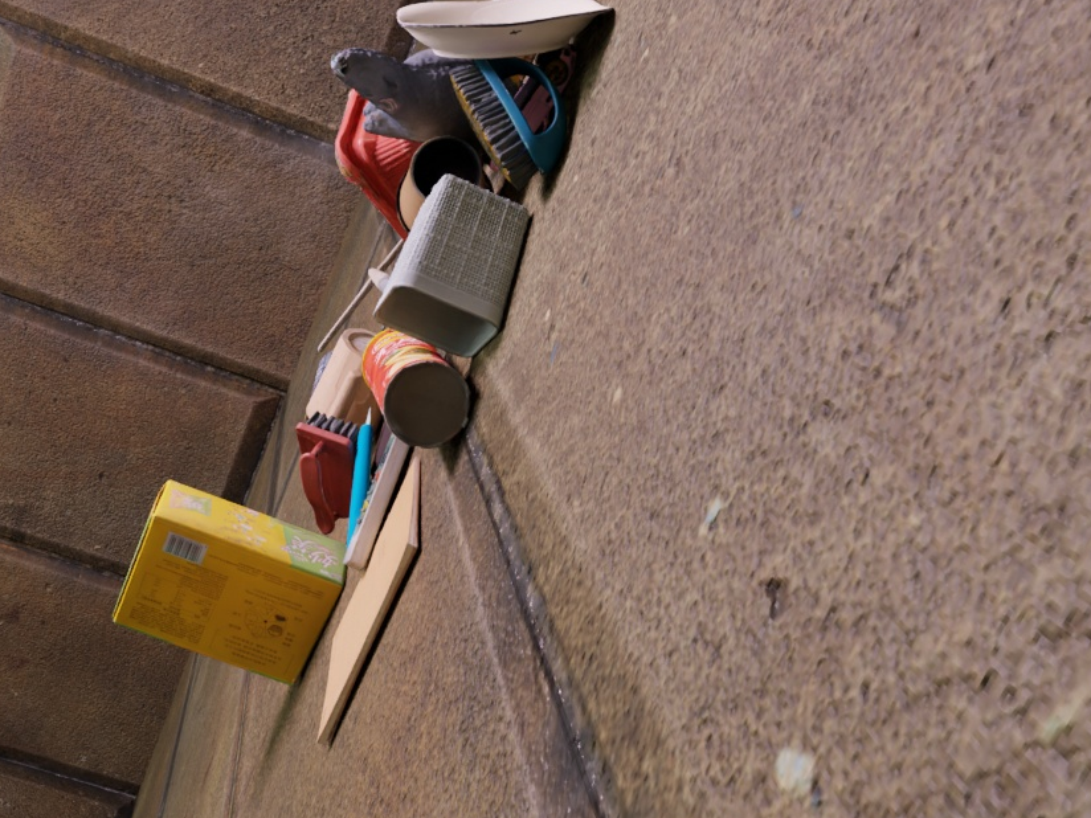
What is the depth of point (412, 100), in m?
1.089
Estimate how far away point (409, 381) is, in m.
0.988
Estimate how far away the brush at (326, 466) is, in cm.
128.0
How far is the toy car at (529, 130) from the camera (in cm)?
103.2
